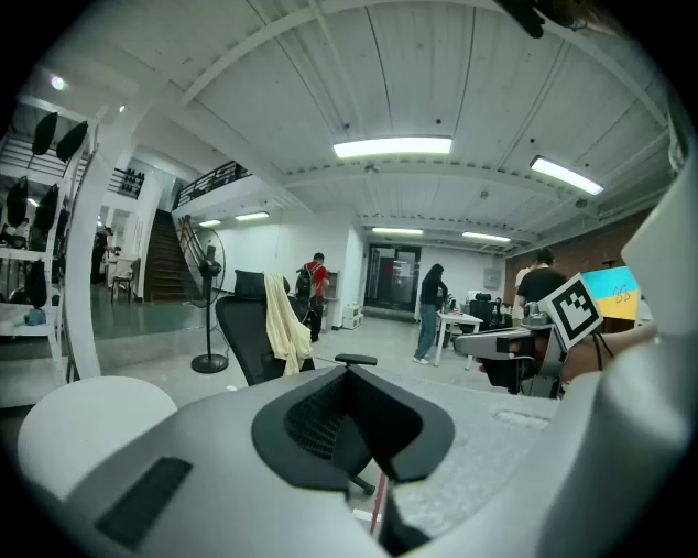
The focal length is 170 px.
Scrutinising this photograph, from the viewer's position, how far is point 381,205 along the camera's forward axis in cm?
349.3

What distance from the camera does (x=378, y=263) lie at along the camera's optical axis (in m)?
5.327

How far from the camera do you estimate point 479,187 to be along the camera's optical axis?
216.2cm

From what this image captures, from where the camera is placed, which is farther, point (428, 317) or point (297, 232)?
point (297, 232)

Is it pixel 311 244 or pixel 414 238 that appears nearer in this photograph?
pixel 311 244

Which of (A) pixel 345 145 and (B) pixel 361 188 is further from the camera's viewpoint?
(B) pixel 361 188

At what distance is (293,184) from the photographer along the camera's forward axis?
258.3 centimetres

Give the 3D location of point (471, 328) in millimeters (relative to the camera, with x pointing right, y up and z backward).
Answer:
(2367, -954, -2705)

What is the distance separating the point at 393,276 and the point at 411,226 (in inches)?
69.13

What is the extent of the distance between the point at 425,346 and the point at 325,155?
3.222 metres

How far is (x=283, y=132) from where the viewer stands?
1.639 m

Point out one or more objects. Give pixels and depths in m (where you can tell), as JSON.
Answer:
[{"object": "garment", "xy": [286, 325], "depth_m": 0.860}, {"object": "chair", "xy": [244, 327], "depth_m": 0.674}, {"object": "standing fan", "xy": [206, 303]}]

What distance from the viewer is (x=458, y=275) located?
4863 millimetres

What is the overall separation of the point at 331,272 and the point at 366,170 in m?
2.213

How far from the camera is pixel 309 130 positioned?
162.1cm

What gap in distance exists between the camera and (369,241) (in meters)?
5.411

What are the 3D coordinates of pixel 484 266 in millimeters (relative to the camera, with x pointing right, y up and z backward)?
(4551, 412, -4647)

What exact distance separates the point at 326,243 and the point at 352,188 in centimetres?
132.6
